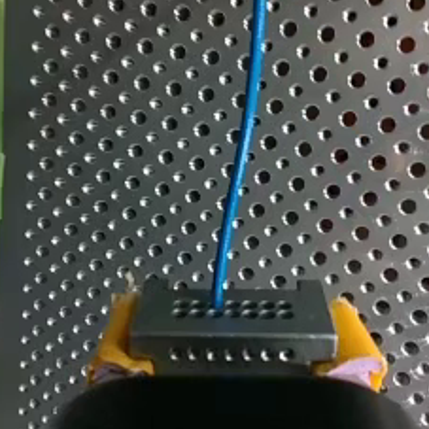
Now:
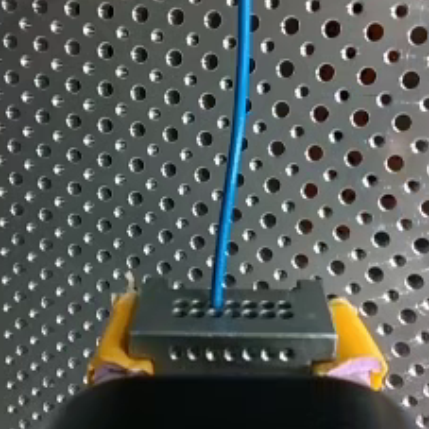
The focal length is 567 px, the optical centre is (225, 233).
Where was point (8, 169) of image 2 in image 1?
[37, 213]
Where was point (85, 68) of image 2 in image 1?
[118, 130]
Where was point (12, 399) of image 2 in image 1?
[23, 424]
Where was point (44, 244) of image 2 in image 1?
[66, 285]
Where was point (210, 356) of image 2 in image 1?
moved
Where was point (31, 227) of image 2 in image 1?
[54, 268]
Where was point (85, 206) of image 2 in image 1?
[108, 254]
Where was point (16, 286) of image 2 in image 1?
[35, 320]
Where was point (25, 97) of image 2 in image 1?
[58, 150]
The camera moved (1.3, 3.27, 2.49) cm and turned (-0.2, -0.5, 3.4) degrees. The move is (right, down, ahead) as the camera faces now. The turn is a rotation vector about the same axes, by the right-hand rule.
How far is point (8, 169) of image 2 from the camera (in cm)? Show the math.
Same point in image 1: (37, 213)
Lens distortion: small
With the camera's turn undone = (37, 213) rotated by (0.2, 0.5, -3.4) degrees = (42, 222)
Disparity in y = 222 − 169 = 53 px
Pixels from centre = 222 − 233 = -11 px
Depth = (focal length × move down − pixels from centre × move ahead) ÷ disparity = (567 × 3.27 − (-11) × 2.49) ÷ 53 = (1854.09 − (-27.39)) ÷ 53 = 1881.48 ÷ 53 = 35.5 cm
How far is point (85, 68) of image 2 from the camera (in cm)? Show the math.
Same point in image 1: (118, 130)
Lens distortion: small
With the camera's turn undone = (118, 130) rotated by (0.2, 0.5, -3.4) degrees = (117, 135)
Disparity in y = 135 − 68 = 67 px
Pixels from centre = 135 − 233 = -98 px
Depth = (focal length × move down − pixels from centre × move ahead) ÷ disparity = (567 × 3.27 − (-98) × 2.49) ÷ 67 = (1854.09 − (-244.02)) ÷ 67 = 2098.11 ÷ 67 = 31.3 cm
